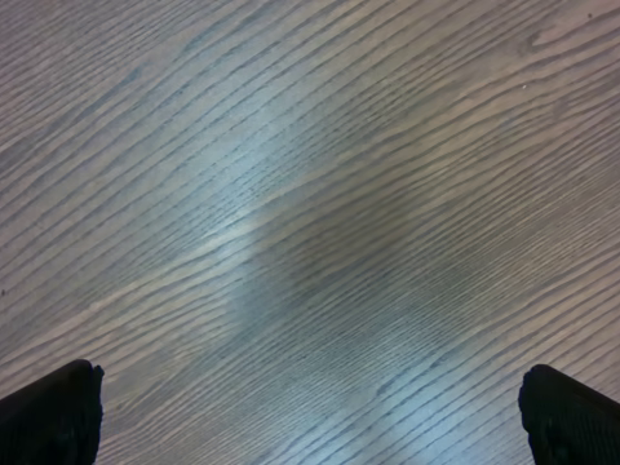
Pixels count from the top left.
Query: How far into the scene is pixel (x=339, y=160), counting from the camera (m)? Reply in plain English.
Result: Roughly 0.293 m.
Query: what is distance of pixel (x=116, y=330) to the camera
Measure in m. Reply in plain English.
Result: About 0.304 m from the camera.
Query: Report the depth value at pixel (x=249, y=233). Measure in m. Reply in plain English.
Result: Roughly 0.298 m from the viewpoint.
